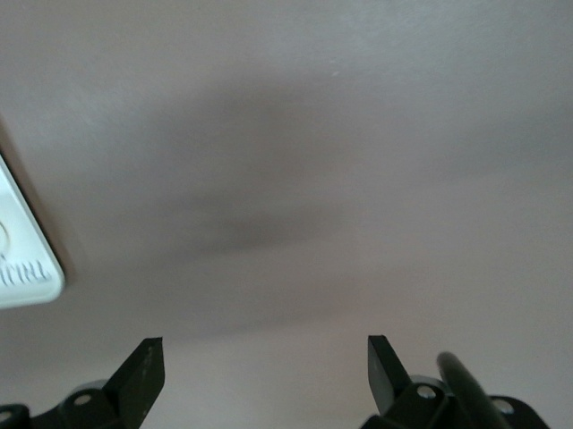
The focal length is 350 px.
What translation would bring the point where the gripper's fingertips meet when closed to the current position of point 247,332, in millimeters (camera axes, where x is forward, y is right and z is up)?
(225, -35, -72)

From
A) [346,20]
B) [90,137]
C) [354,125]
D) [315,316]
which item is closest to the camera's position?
[346,20]

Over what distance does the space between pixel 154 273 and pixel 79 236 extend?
0.281 feet

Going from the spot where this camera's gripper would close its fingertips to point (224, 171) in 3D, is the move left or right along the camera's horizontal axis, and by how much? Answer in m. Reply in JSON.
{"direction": "left", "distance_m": 0.048}

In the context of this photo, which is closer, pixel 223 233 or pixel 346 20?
pixel 346 20

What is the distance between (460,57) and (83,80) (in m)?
0.31

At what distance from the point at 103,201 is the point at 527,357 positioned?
473 millimetres

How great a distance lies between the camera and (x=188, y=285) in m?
0.37

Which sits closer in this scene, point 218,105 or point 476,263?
point 218,105

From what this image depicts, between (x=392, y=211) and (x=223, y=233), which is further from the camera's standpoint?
(x=223, y=233)

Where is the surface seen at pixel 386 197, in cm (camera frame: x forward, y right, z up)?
(31.4, 8.9, 1.7)

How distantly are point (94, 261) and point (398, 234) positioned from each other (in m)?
0.32

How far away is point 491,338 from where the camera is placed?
365 millimetres

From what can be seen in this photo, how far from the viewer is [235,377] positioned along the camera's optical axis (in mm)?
418

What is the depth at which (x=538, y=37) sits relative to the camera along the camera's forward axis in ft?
0.84

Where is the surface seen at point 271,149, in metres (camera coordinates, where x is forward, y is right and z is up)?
(0.306, -0.015, 0.059)

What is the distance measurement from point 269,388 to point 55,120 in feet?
1.21

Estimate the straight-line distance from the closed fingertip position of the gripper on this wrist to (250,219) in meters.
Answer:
0.18

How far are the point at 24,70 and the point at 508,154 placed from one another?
42.0 centimetres

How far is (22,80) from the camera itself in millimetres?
300

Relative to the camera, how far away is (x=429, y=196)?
311 mm

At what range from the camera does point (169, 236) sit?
349mm

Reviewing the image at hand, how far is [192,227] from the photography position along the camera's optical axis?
1.125 feet

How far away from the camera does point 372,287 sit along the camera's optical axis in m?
0.35

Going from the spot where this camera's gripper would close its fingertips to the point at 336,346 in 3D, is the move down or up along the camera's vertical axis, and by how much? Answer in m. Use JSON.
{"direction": "down", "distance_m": 0.087}

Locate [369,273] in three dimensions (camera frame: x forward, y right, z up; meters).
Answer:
(0.347, 0.081, -0.057)

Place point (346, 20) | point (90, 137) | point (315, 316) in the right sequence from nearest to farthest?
1. point (346, 20)
2. point (90, 137)
3. point (315, 316)
